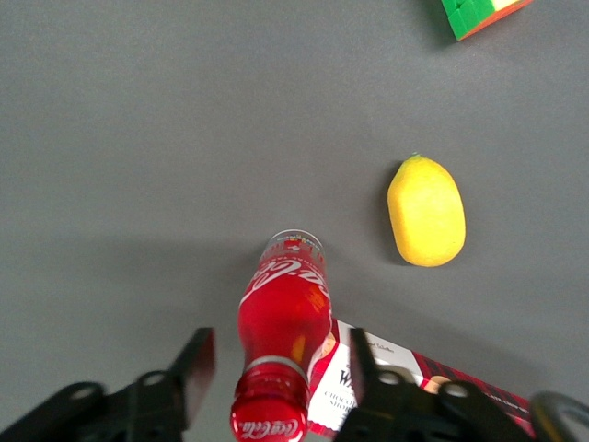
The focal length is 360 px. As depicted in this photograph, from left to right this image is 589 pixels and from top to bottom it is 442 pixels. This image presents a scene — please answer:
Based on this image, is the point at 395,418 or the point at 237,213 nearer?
the point at 395,418

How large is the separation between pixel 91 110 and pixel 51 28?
0.212 ft

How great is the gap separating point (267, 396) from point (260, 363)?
1.6 cm

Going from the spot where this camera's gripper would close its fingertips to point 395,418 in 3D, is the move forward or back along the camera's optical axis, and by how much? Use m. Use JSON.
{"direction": "back", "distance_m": 0.071}

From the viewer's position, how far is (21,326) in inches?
12.36

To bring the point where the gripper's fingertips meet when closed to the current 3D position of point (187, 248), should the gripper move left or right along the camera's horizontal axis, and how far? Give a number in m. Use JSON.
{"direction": "left", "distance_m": 0.084}

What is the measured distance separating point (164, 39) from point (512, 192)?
30.1 centimetres

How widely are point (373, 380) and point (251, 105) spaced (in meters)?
0.23

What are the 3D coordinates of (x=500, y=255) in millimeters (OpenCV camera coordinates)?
(171, 29, 299)

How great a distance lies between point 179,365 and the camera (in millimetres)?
117

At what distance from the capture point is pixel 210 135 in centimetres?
28.1

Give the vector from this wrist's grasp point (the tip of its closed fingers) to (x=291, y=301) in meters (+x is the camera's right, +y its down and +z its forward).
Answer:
(0.006, -0.015, 0.015)

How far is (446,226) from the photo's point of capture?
0.25 m

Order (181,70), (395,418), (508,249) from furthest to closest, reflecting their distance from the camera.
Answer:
1. (508,249)
2. (181,70)
3. (395,418)

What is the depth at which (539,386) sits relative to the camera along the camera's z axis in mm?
323

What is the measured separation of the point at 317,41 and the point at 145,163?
0.17 m

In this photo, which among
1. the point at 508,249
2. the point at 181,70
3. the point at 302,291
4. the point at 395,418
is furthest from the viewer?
the point at 508,249

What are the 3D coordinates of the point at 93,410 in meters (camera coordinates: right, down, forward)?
(-0.058, 0.053, 0.098)

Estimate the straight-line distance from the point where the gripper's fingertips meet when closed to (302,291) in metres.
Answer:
0.03

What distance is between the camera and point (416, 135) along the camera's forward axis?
0.919 ft

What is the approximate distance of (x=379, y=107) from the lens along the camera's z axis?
27.6 cm

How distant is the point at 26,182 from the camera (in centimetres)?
28.9

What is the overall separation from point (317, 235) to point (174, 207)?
0.396 ft

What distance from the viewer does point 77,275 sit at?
11.98 inches

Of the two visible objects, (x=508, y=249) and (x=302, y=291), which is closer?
(x=302, y=291)

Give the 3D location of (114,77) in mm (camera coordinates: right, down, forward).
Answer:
(-143, -111, 273)
